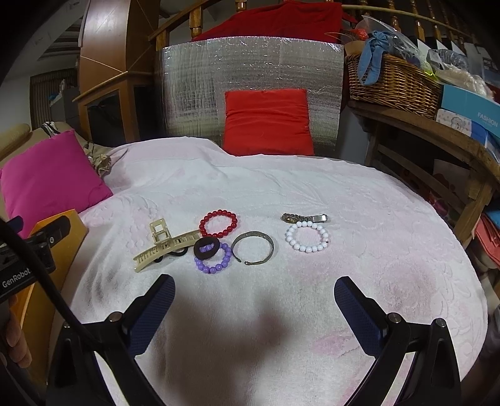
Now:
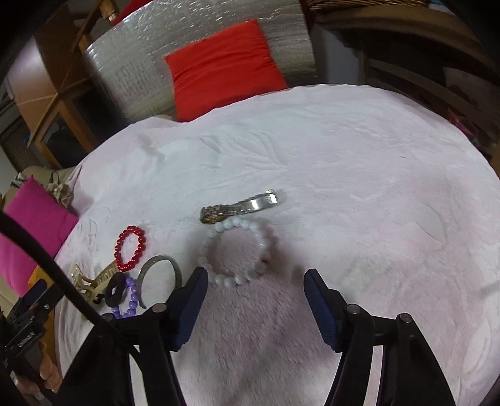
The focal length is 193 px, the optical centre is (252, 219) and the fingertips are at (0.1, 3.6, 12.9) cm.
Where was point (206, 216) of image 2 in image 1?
[288, 218]
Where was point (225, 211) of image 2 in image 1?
[299, 218]
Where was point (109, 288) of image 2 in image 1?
[196, 246]
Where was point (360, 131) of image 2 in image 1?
[366, 197]
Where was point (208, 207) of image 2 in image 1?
[288, 214]
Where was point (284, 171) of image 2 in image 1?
[327, 208]
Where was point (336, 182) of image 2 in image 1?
[354, 219]
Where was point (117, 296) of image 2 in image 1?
[213, 251]
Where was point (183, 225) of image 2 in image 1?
[269, 219]
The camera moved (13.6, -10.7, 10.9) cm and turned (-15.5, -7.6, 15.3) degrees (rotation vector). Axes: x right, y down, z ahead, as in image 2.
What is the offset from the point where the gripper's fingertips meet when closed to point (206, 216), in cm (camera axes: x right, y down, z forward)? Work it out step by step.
Match in image 1: (288, 218)
Lens distortion: small
Corrected for the turn = (288, 218) rotated by (15.5, 7.6, -15.3) degrees = (309, 150)
Shift in x = 309 - 206 = 103 px
Pixels from centre = 309 - 252 = 57 px
Depth = (focal length × move right - pixels from centre × move ahead) / shift = (193 × 13.6 - 57 × 10.9) / 103 = (2624.8 - 621.3) / 103 = 2003.5 / 103 = 19.5 cm
Right of the camera ≈ -4.8 cm
Down from the camera ≈ -0.4 cm
Offset = (right, down, depth) - fingertips = (-4.8, -0.4, 19.5) - (0.1, 3.6, 12.9) = (-4.9, -4.0, 6.6) cm
Would closing now pinch that exact spot? no
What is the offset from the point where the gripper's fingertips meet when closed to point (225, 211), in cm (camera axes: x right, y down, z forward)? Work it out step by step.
Match in image 1: (299, 218)
Lens distortion: small
Corrected for the turn = (299, 218) rotated by (15.5, 7.6, -15.3) degrees = (321, 146)
Shift in x = 321 - 225 = 96 px
Pixels from centre = 321 - 252 = 69 px
Depth = (focal length × move right - pixels from centre × move ahead) / shift = (193 × 13.6 - 69 × 10.9) / 96 = (2624.8 - 752.1) / 96 = 1872.7 / 96 = 19.5 cm
Right of the camera = (x - centre x) × depth / focal length = (225 - 252) × 19.5 / 193 = -2.7 cm
Down from the camera = (y - centre y) × depth / focal length = (211 - 219) × 19.5 / 193 = -0.8 cm
Offset = (right, down, depth) - fingertips = (-2.7, -0.8, 19.5) - (0.1, 3.6, 12.9) = (-2.8, -4.4, 6.6) cm
Would closing now pinch that exact spot? no
